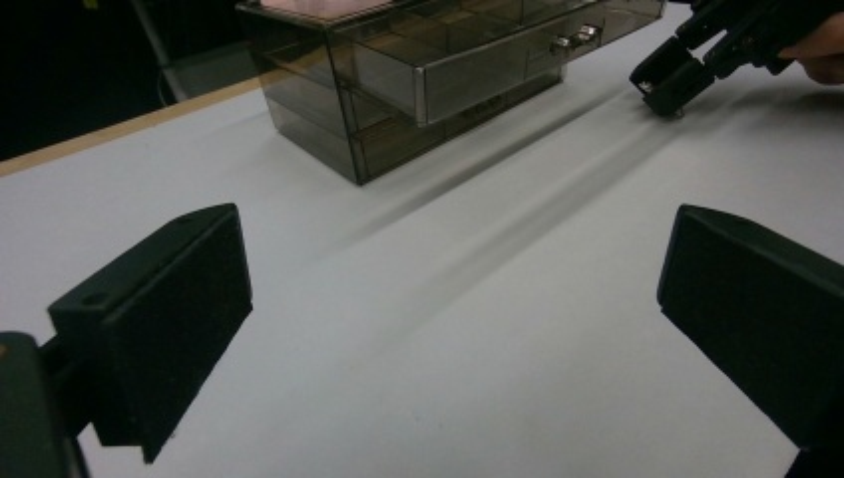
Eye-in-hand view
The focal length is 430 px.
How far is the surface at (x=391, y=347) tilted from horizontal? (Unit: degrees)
0
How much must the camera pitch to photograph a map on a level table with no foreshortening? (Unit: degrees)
50
